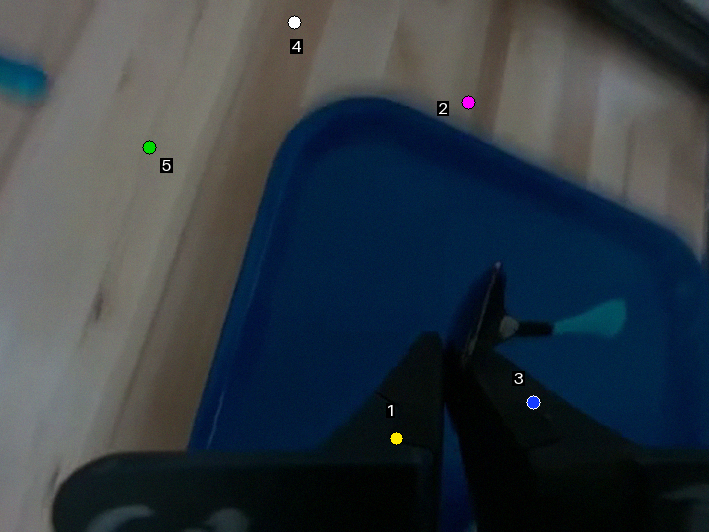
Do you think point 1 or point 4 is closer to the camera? Point 1.
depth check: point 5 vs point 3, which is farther Point 5.
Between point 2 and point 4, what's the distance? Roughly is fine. 5 in.
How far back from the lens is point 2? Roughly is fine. 13 in.
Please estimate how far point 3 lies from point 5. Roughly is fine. 10 in.
